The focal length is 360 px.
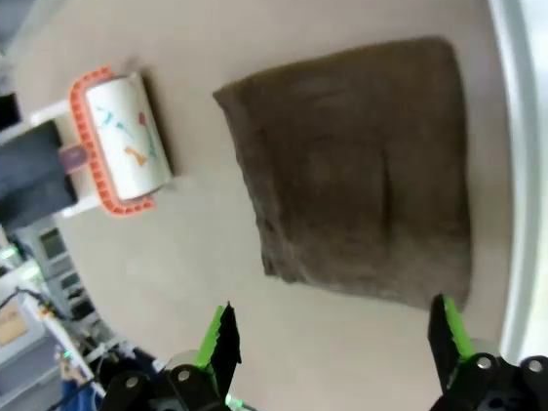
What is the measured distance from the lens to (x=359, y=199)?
0.702 feet

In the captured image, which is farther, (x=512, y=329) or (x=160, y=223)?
(x=160, y=223)

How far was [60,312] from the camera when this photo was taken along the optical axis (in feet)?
5.433

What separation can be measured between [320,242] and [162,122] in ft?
0.594

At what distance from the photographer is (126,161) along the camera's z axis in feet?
0.911

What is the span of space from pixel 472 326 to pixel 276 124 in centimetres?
19.1

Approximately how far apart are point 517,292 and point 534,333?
0.059m

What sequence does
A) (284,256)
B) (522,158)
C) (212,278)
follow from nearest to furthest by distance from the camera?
(522,158) → (284,256) → (212,278)

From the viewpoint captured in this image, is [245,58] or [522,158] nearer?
[522,158]

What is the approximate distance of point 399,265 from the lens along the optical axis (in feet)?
0.704

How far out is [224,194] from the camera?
297 mm

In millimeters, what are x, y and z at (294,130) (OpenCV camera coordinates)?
(13, -47, 221)

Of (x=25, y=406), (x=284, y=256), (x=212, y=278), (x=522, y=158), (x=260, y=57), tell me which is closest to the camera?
(x=522, y=158)

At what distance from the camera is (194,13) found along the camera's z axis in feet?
0.783

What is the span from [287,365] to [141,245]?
0.230 metres

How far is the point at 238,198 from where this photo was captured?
29.0 centimetres

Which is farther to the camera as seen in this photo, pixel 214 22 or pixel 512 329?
pixel 214 22

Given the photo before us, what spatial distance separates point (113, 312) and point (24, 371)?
492.4 cm

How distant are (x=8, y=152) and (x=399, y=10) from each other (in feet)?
1.048

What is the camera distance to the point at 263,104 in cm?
22.6

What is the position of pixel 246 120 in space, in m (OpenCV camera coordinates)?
(-0.019, -0.058, 0.237)

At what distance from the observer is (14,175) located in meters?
0.253

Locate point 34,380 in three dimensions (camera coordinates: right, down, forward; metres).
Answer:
(-3.181, 2.344, 3.573)
